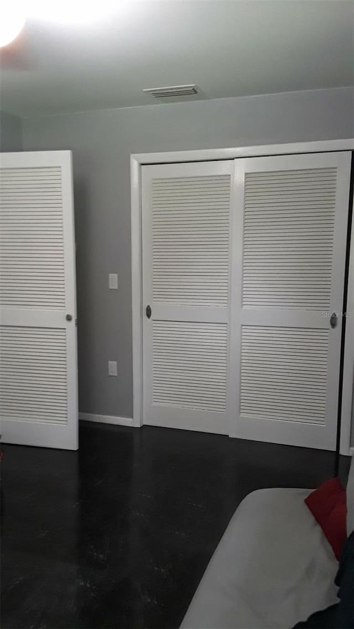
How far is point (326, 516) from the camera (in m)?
1.646
